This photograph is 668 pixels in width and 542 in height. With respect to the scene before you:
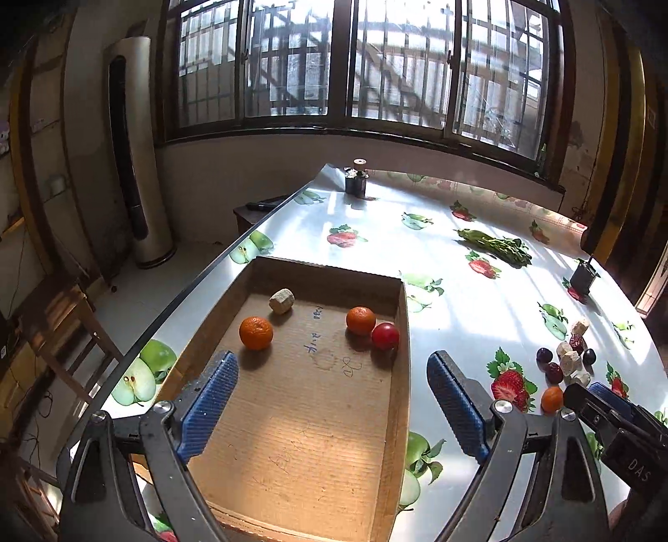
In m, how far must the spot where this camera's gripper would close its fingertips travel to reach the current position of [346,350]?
0.147

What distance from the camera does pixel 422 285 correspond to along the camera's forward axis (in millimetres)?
371

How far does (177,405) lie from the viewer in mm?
69

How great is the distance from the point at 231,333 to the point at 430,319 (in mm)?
249

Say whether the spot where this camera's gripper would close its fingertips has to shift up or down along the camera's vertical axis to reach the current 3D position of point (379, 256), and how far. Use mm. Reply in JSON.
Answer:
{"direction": "up", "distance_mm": 76}

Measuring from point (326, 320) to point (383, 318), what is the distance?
71mm

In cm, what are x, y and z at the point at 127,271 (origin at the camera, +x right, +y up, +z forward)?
(-161.2, 7.3, 154.7)

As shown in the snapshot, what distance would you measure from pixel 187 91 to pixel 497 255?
216.8 centimetres

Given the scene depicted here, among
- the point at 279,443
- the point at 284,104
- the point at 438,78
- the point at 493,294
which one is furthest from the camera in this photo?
the point at 284,104

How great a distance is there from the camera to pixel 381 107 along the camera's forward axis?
3.858ft

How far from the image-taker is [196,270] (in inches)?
62.42

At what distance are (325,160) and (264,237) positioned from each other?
1.025m

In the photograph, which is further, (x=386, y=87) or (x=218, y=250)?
(x=218, y=250)

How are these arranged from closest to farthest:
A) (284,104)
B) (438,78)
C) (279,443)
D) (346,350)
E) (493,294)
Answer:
(279,443) → (346,350) → (493,294) → (438,78) → (284,104)

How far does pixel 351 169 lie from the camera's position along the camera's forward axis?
65.7 centimetres

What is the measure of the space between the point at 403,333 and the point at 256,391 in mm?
161

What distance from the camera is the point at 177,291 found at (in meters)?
1.419

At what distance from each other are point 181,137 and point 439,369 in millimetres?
2036

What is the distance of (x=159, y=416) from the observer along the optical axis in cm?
6.1

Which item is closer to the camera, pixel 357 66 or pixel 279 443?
pixel 279 443

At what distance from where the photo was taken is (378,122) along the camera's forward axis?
1.211m

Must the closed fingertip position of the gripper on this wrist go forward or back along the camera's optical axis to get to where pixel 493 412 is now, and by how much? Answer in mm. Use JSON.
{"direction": "back", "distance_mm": 67}

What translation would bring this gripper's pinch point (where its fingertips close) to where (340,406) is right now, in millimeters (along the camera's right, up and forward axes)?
(7, -82, 88)

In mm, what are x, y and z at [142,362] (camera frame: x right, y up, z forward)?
(-206, -88, 212)

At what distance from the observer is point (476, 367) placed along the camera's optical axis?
0.254m

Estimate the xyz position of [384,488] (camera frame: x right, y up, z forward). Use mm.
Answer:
(41, -163, 150)

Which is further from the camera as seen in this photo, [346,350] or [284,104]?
[284,104]
